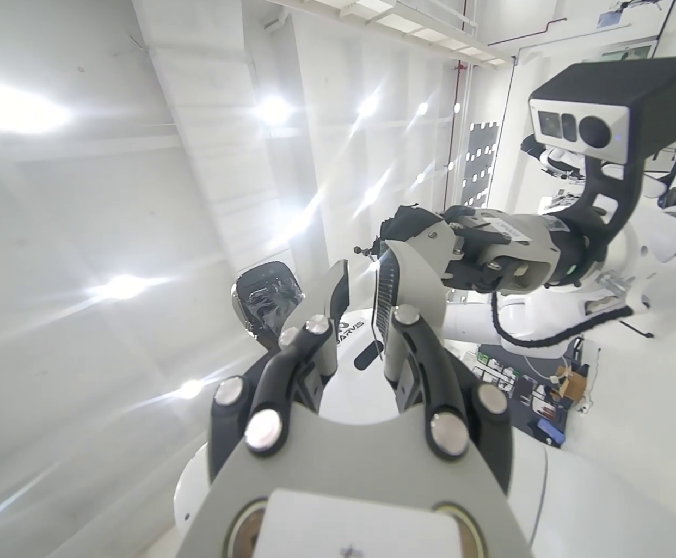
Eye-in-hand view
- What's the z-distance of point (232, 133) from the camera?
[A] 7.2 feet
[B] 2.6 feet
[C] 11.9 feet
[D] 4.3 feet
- [A]
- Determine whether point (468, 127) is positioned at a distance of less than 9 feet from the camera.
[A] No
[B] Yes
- [A]
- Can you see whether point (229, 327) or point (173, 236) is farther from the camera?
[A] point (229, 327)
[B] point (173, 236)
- [A]
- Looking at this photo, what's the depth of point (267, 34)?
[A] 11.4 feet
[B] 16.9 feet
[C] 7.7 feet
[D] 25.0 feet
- [C]
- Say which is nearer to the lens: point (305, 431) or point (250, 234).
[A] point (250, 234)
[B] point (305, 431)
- [B]
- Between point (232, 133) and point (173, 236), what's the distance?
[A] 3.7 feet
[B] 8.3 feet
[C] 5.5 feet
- [A]
